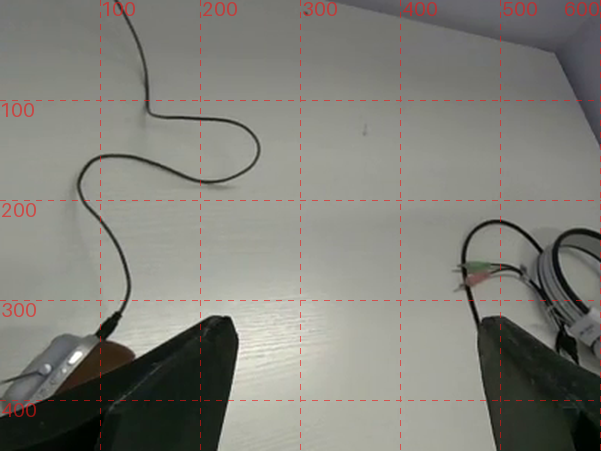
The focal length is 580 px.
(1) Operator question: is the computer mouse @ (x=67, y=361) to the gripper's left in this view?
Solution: Yep
